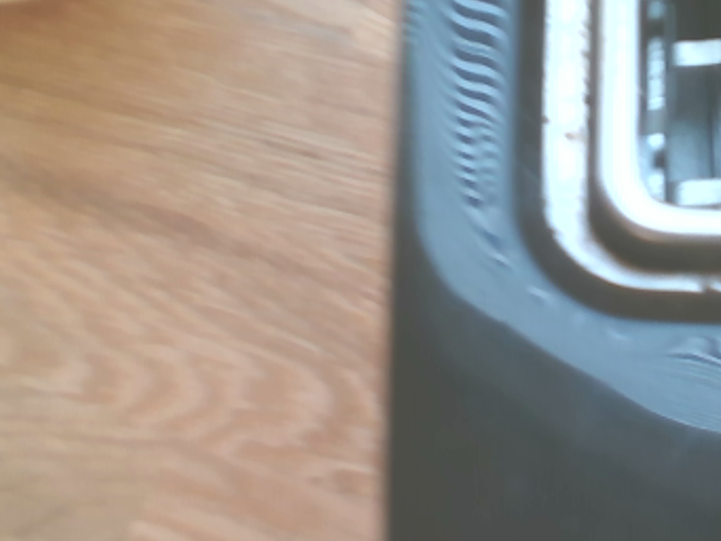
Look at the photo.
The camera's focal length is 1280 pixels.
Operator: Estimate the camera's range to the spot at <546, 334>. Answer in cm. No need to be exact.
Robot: The camera is 13 cm from the spot at <546, 334>.
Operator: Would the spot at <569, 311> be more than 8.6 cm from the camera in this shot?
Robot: yes
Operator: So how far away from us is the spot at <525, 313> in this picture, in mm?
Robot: The spot at <525, 313> sits about 127 mm away.
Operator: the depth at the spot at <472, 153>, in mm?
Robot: Around 135 mm.
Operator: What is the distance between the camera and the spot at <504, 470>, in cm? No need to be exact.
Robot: Looks like 12 cm.
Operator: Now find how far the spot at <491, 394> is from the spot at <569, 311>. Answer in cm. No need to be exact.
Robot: Around 1 cm.
